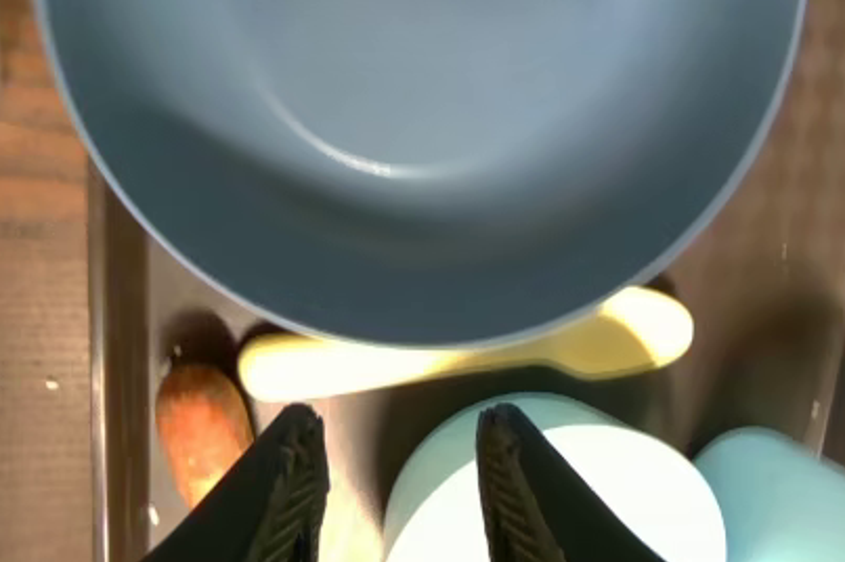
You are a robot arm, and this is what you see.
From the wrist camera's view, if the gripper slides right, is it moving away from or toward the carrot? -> away from
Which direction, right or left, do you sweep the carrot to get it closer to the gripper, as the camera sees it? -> right
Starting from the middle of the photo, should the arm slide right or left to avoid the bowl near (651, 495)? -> left
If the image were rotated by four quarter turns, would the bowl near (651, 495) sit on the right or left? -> right
